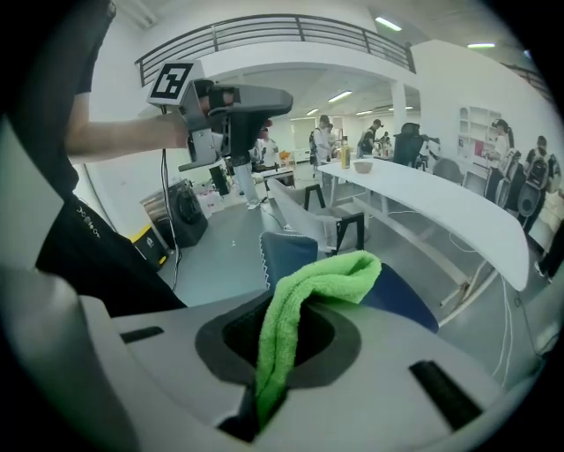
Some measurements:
**Question:** Range to the cloth at pixel <286, 305>?
**Answer:** 3.1 inches

**Question:** Is point <316, 199> farther from the camera than point <342, 243>? (yes/no)
**Answer:** yes

**Question:** I'd like the distance from the camera to point <222, 109>.
**Answer:** 5.0 inches

**Question:** Point <386, 245>: less than 88 inches from camera? (yes/no)
**Answer:** yes

**Question:** How far does point <243, 228> lie from the point of view of this shot?
**Answer:** 72.5 inches

**Question:** What depth would a depth sensor at the camera report for point <251, 126>?
**Answer:** 7.0 inches

